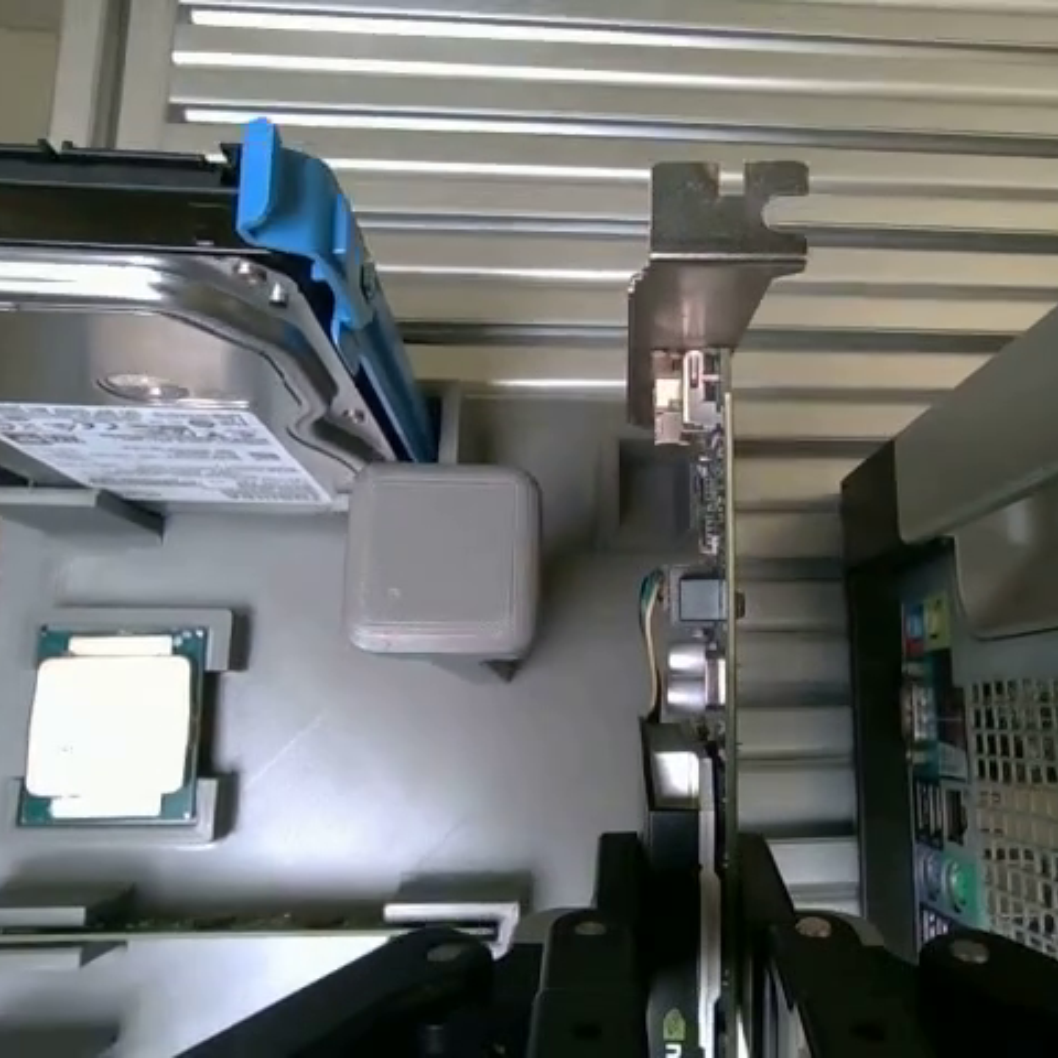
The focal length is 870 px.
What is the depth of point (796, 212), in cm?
31.0
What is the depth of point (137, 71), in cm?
30.0
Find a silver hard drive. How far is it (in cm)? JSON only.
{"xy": [135, 331], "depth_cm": 13.9}
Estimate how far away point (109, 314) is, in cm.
13.4
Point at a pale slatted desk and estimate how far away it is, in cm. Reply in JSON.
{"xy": [796, 87], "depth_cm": 31.9}
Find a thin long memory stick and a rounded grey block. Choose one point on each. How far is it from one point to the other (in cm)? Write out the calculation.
Thin long memory stick: at (223, 918), depth ≈ 24.3 cm
Rounded grey block: at (437, 565), depth ≈ 12.7 cm
Offset in the image plane ≈ 13.4 cm
Depth offset = 24.3 − 12.7 = 11.6 cm
Straight-line distance = √(offset in the image plane² + depth offset²) = √(13.4² + 11.6²) = 17.7 cm
